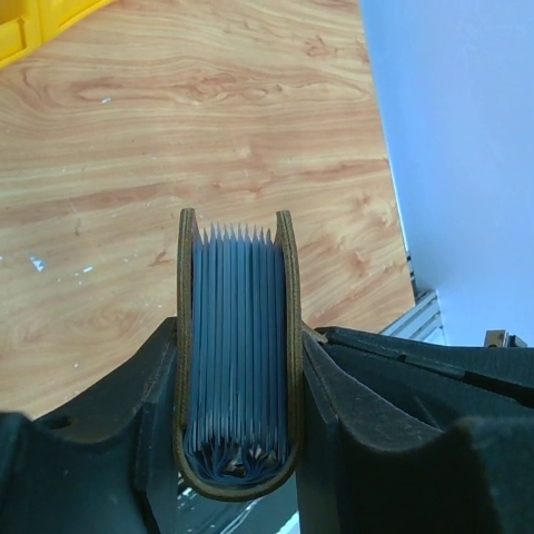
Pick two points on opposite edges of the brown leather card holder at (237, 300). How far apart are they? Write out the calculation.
Real span ≈ 2.9 cm
Edges: (178, 354), (302, 354)
Span in pixels = 302 − 178 = 124 px
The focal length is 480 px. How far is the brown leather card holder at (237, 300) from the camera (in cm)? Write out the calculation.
Depth = focal length × real span / span in pixels = 480 × 2.9 / 124 = 11.2 cm
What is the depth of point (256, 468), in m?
0.109
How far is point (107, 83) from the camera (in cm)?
42.5
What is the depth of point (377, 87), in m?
0.880
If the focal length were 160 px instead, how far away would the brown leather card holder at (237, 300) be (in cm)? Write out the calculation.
Depth = focal length × real span / span in pixels = 160 × 2.9 / 124 = 3.7 cm
